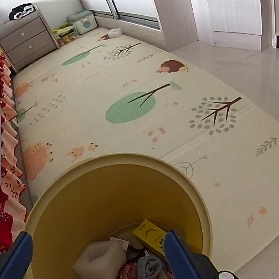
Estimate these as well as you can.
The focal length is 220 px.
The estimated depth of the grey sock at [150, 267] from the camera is 0.406 m.
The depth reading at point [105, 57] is 1.265 m.
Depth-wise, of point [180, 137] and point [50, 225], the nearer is point [50, 225].
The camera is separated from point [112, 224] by 0.491 m.
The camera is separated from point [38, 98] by 1.125 m.
